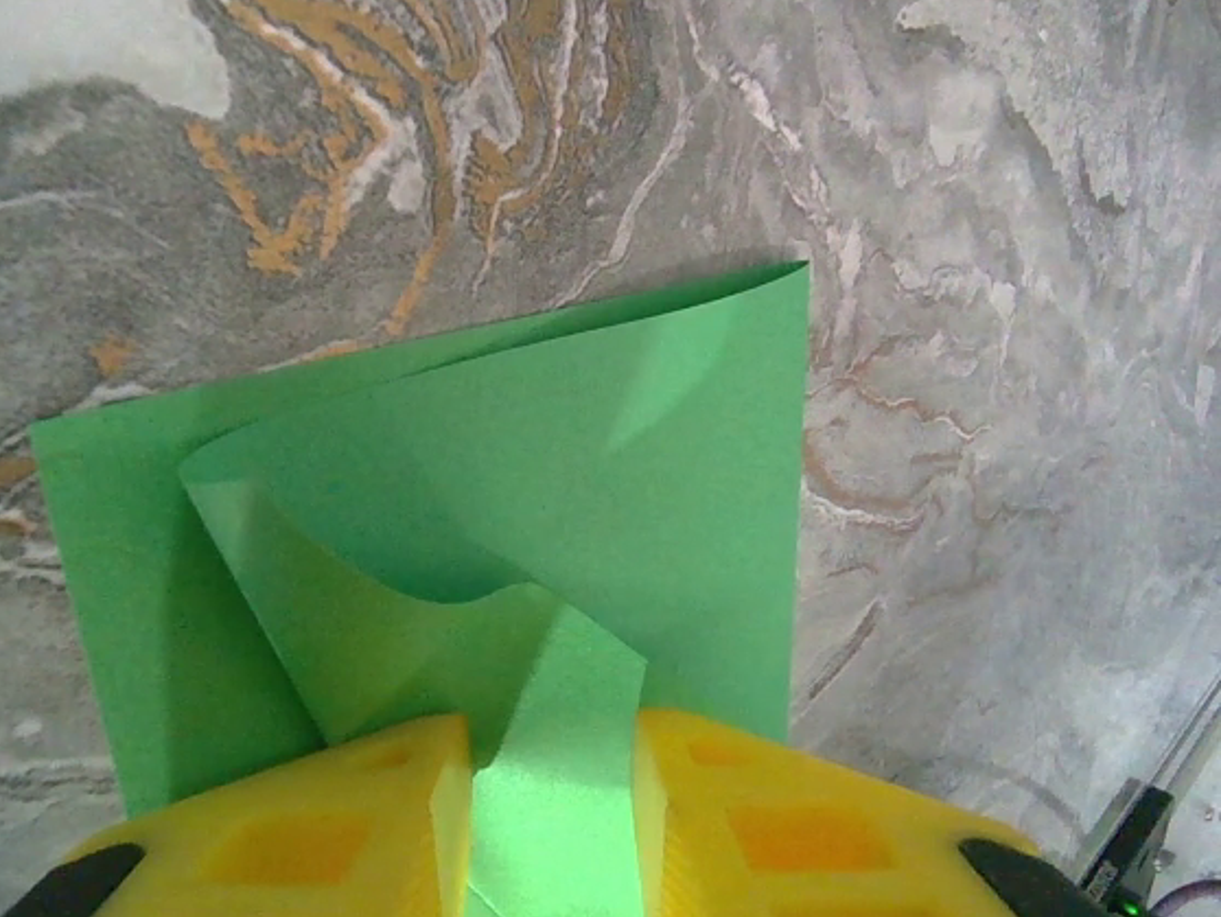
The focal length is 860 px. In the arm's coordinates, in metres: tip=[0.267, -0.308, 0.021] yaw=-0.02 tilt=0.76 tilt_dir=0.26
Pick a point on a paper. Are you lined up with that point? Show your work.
Paper: at (576, 478)
Spot straight below the gripper: (519, 743)
Offset right in the picture ≈ 0.009 m
Offset up in the picture ≈ 0.029 m
Picture right, in the arm's axes = (cos(yaw), sin(yaw)) = (cos(-0.02), sin(-0.02)) = (1.000, -0.020)
Picture up, in the arm's axes = (-sin(yaw), cos(yaw)) = (0.020, 1.000)
Move = offset right * picture right + offset up * picture up = 0.009 * (1.000, -0.020) + 0.029 * (0.020, 1.000) = (0.010, 0.029) m
Goal = tip + move = (0.267, -0.308) + (0.010, 0.029) = (0.277, -0.279) m
Distance to move = sqrt(0.010^2 + 0.029^2) = 0.031 m
Lined up (within 0.02 m)? 0.031 >= 0.02, so no
